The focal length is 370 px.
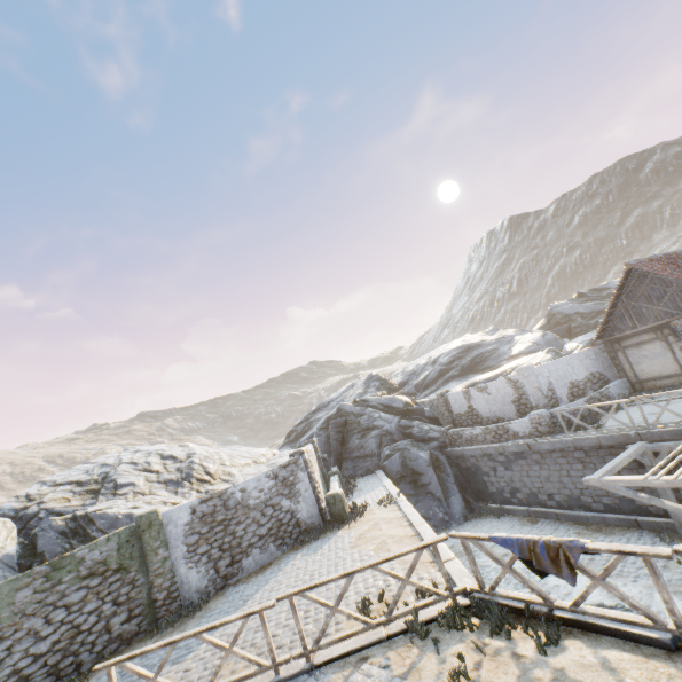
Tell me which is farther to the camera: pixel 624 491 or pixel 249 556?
pixel 249 556

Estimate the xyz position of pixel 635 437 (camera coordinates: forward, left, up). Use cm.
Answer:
(1325, -1037, -343)

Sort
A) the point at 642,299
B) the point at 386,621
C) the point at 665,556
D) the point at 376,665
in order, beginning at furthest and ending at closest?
the point at 642,299
the point at 386,621
the point at 376,665
the point at 665,556

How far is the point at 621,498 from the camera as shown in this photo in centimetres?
1395

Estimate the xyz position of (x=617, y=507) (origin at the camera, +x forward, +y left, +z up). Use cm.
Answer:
(1410, -1035, -628)

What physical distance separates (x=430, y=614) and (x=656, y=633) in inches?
135

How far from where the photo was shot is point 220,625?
6767 millimetres

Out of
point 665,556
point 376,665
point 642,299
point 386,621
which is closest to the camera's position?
point 665,556

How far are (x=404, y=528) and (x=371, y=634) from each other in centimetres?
507

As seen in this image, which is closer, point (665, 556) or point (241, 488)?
point (665, 556)

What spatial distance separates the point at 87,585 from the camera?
10206 mm

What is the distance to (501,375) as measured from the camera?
88.4ft

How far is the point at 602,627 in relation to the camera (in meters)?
5.22

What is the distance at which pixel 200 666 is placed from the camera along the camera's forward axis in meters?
7.90

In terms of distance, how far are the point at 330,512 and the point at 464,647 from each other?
9.37 meters

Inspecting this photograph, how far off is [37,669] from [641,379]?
24.8m

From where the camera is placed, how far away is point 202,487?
61.7ft

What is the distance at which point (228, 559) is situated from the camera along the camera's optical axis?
12.4 meters

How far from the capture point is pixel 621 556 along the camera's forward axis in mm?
5029

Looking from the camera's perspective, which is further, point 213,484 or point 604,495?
point 213,484

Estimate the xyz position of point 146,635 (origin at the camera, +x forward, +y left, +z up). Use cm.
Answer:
(1049, 567, -857)

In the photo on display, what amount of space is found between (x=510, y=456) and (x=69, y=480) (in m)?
22.9

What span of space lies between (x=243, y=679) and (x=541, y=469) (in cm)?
1479
